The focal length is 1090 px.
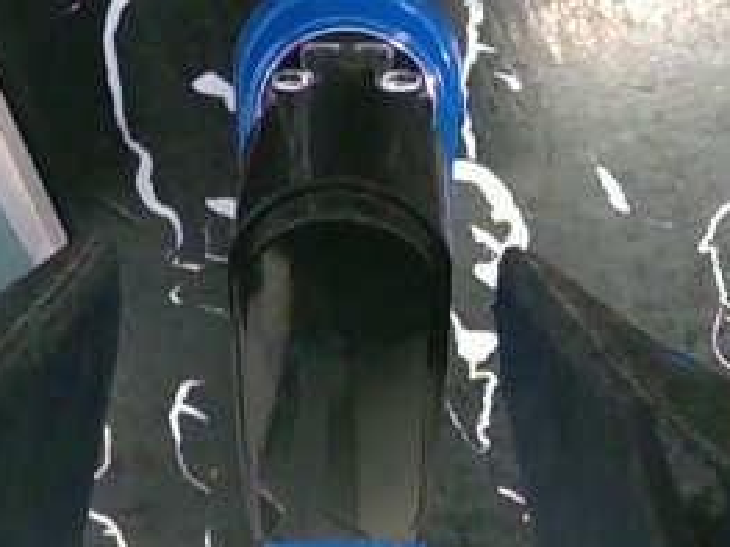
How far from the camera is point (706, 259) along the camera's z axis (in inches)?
7.84

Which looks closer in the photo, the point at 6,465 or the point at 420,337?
the point at 6,465

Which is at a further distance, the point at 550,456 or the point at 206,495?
the point at 206,495

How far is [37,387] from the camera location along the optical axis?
10.7 centimetres

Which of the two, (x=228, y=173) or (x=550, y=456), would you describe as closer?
(x=550, y=456)

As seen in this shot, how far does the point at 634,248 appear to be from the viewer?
0.649ft

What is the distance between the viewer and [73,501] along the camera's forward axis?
125 millimetres

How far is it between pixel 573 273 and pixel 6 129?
0.338 ft

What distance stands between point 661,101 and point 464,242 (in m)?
0.042

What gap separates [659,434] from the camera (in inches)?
3.38

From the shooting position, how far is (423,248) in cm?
13.3

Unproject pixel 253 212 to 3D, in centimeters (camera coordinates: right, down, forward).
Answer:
(-1.4, -0.8, 13.4)

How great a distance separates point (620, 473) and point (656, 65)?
0.344 ft

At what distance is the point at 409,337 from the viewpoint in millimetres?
138

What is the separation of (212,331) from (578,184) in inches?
2.86

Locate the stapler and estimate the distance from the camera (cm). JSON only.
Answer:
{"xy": [340, 159], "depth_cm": 13.5}

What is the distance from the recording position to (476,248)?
19.8 centimetres

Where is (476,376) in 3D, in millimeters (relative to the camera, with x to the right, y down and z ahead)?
(21, 19, 212)
